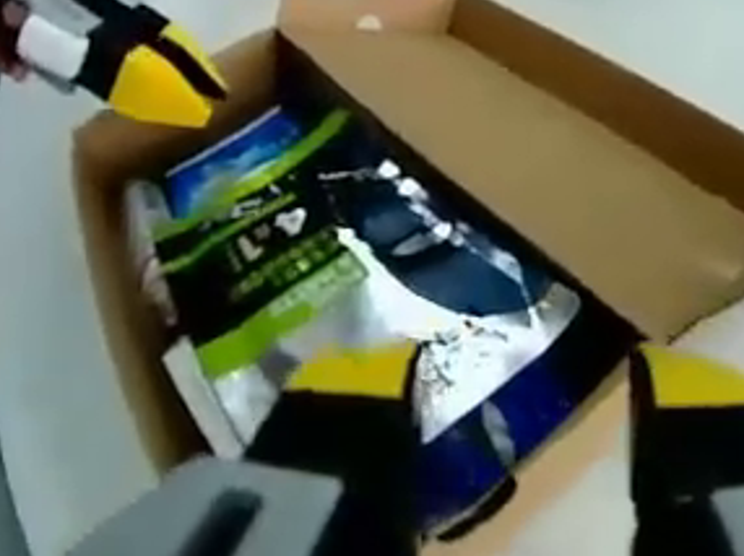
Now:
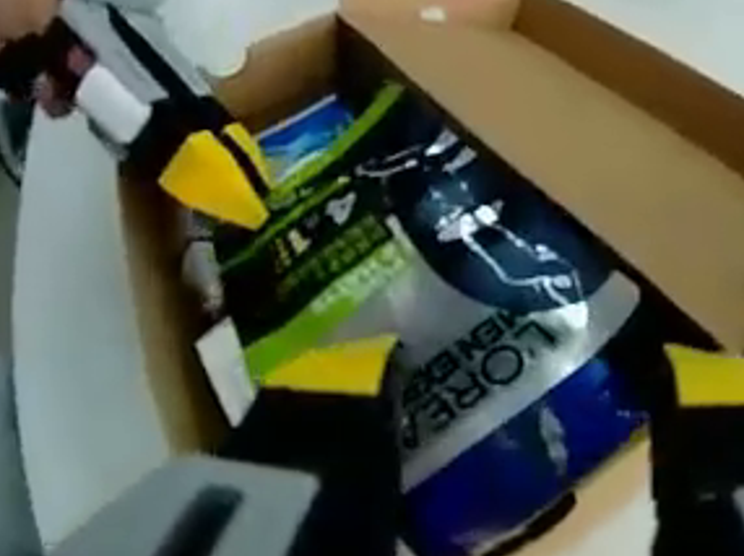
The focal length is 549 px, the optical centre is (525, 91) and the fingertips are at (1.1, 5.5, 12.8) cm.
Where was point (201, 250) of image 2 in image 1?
[158, 267]
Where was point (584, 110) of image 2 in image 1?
[516, 112]
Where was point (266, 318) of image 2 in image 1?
[220, 321]
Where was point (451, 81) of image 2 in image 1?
[387, 92]
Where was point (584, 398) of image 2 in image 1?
[518, 388]
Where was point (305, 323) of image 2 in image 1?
[261, 325]
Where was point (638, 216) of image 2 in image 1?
[571, 215]
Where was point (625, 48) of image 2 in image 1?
[558, 49]
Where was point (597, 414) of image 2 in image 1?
[536, 405]
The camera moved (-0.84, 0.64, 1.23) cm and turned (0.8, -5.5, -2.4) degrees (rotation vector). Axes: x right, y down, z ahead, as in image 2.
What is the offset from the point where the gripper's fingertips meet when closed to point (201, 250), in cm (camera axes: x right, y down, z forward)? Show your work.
Same point in image 1: (158, 267)
Lens distortion: too large to triangulate
Depth by eye: about 22.8 cm
Right of the camera: about -15.9 cm
Down from the camera: about 7.8 cm
From the fingertips = (right, down, depth) - fingertips = (-15.9, 7.8, 22.8) - (1.1, 5.5, 12.8) = (-17.0, 2.3, 10.0) cm
Between the fingers? no
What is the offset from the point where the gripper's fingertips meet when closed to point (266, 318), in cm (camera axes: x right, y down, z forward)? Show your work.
Same point in image 1: (220, 321)
Lens distortion: too large to triangulate
Depth by eye: about 16.6 cm
Right of the camera: about -9.1 cm
Down from the camera: about 8.0 cm
From the fingertips = (right, down, depth) - fingertips = (-9.1, 8.0, 16.6) - (1.1, 5.5, 12.8) = (-10.2, 2.5, 3.8) cm
Between the fingers? no
